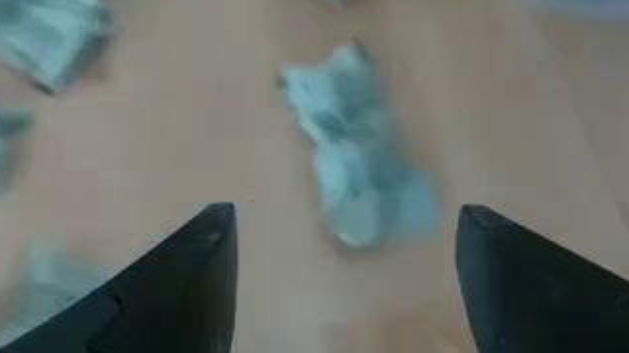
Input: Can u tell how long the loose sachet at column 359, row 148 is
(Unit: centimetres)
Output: 5.2 cm
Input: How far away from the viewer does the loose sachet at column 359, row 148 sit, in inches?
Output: 6.7 in
